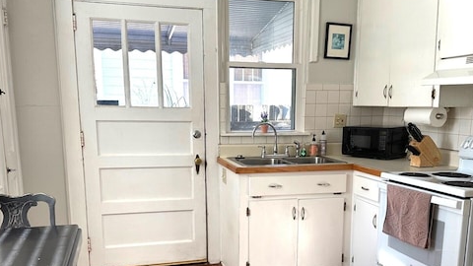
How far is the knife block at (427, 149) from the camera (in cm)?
316.8
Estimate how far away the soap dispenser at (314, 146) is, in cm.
381.6
